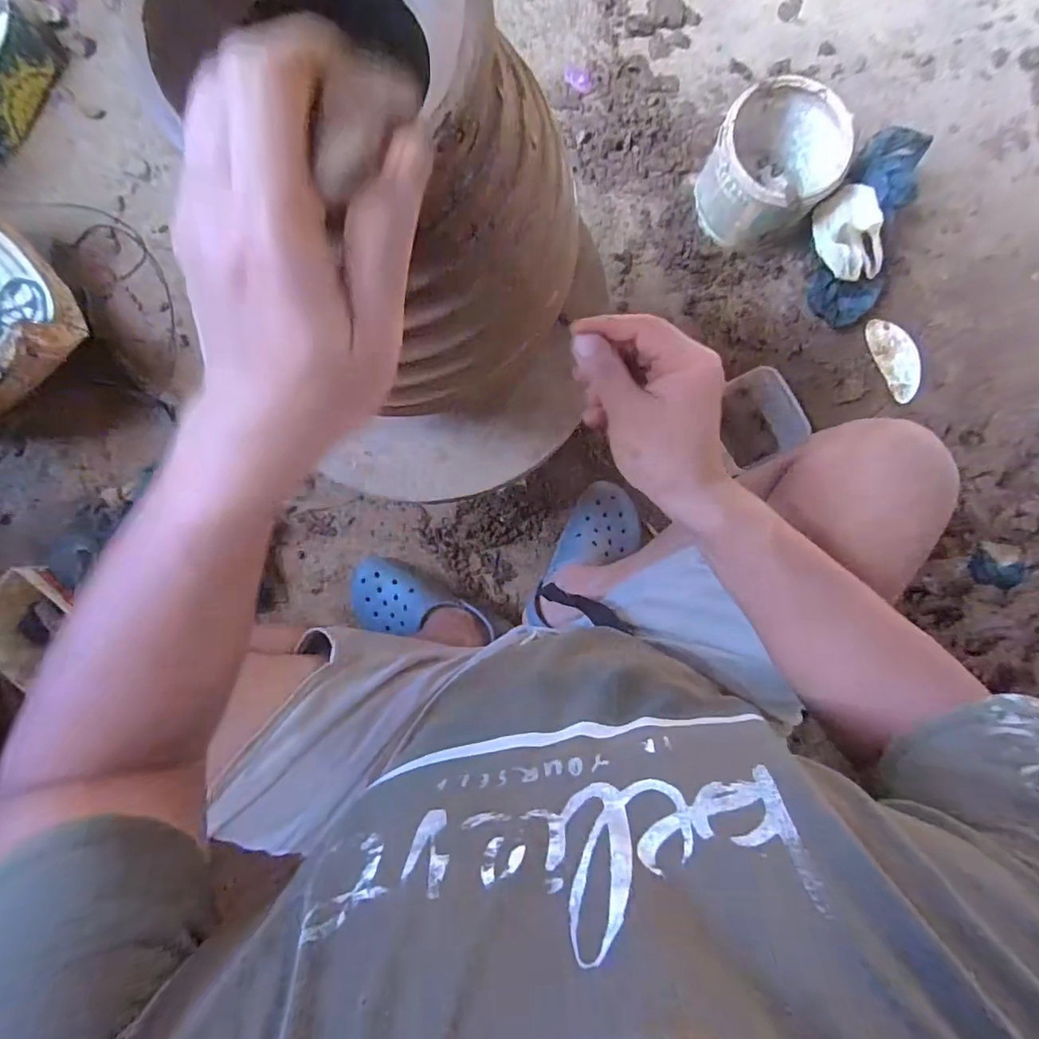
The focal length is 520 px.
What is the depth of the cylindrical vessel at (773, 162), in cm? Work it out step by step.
Opposite edges: (701, 229), (836, 94)
Physical span ≈ 28.5 cm
Span in pixels = √((836 − 701)² + (229 − 94)²) = 191 px
Distance = focal length × physical span / span in pixels = 520 × 28.5 / 191 = 77.6 cm
